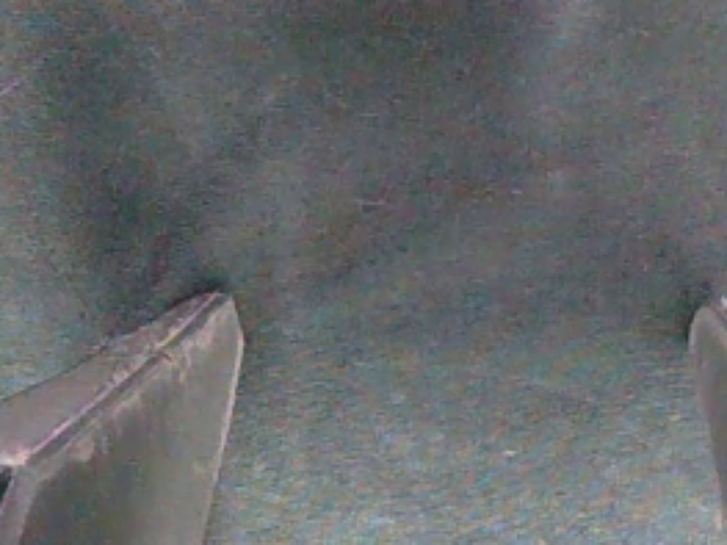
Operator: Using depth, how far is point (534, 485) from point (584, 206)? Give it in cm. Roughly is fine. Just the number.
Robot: 5
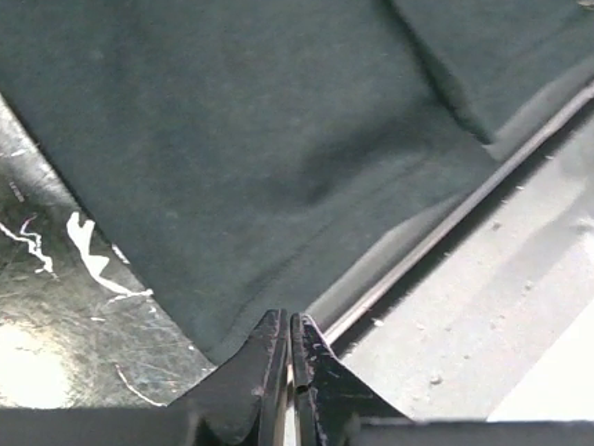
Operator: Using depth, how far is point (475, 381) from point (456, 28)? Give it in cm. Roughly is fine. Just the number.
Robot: 19
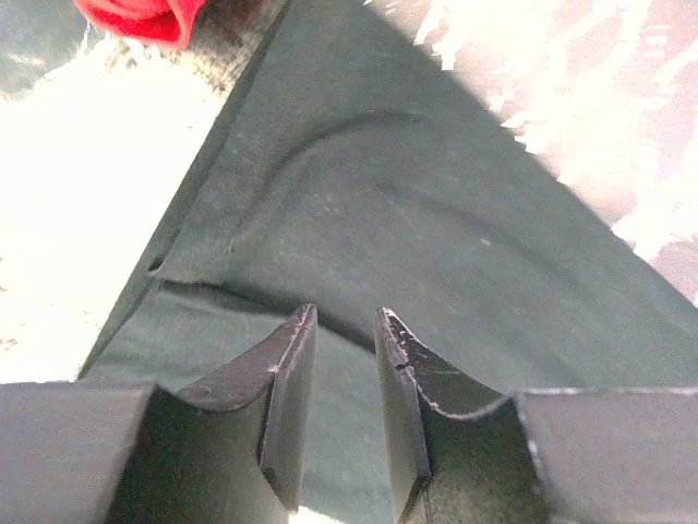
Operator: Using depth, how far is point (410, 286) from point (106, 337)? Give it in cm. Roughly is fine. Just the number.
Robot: 16
